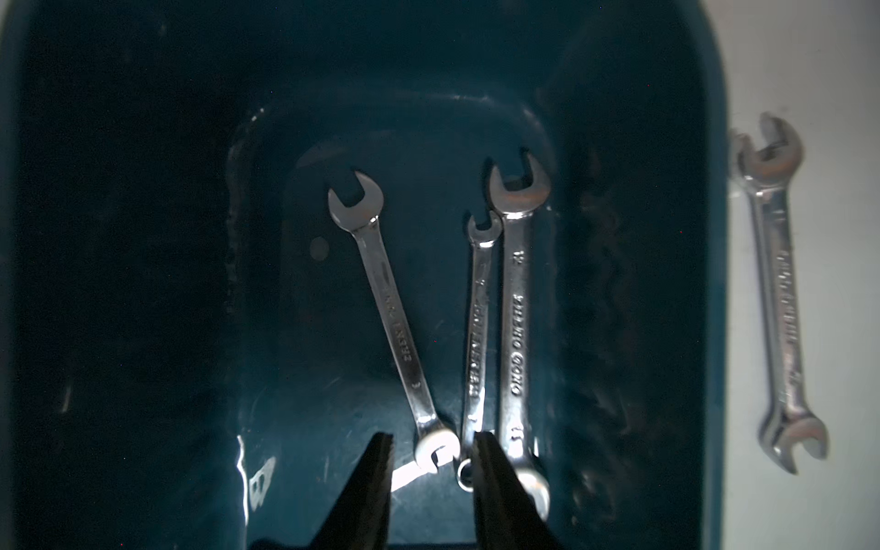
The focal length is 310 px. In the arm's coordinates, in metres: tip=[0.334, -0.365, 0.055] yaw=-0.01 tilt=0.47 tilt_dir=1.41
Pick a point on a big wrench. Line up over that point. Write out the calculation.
Big wrench: pixel (514, 205)
Where the gripper would land: (429, 394)
Gap right in the image: about 0.036 m
Gap up in the image: about 0.076 m
Image right, in the arm's axes = (cos(yaw), sin(yaw)) = (cos(-0.01), sin(-0.01)) = (1.000, -0.010)
Image up, in the arm's axes = (-sin(yaw), cos(yaw)) = (0.010, 1.000)
Move = gap right * image right + gap up * image up = 0.036 * (1.000, -0.010) + 0.076 * (0.010, 1.000) = (0.037, 0.076) m
Goal = tip + move = (0.334, -0.365) + (0.037, 0.076) = (0.371, -0.289) m
Length of the move = sqrt(0.037^2 + 0.076^2) = 0.085 m
Lined up before moving (within 0.02 m)? 0.085 >= 0.02, so no
